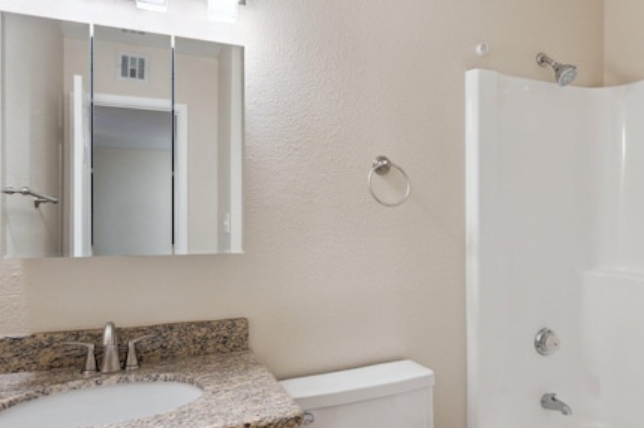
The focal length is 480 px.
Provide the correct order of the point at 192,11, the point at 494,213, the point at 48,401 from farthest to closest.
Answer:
the point at 494,213
the point at 192,11
the point at 48,401

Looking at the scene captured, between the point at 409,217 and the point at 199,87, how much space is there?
0.86m

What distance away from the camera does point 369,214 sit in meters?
1.74

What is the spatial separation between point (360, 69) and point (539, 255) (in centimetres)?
103

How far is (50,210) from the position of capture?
4.47 feet

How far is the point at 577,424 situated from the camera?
192 cm

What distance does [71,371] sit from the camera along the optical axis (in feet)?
4.53

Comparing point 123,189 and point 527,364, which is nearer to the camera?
point 123,189

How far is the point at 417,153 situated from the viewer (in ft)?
5.94

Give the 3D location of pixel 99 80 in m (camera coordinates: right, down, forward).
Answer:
(-0.63, -0.38, 1.41)

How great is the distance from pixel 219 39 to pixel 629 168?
1.72 meters

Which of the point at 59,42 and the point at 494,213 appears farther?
the point at 494,213

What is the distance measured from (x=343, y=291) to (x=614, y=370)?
1.21 meters

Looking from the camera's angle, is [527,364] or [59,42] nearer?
[59,42]

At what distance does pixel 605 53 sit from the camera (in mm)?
2184

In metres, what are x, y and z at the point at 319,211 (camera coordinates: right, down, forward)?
(-0.01, -0.01, 1.67)

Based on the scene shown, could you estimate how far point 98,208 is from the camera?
139cm

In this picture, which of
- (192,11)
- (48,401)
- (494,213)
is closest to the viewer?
(48,401)

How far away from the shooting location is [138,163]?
143 centimetres

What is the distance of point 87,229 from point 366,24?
115 cm

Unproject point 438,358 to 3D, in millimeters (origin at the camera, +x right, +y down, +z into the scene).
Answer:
(449, 558, 1827)

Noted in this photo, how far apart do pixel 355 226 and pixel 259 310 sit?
44 cm

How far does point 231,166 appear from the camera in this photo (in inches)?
60.1
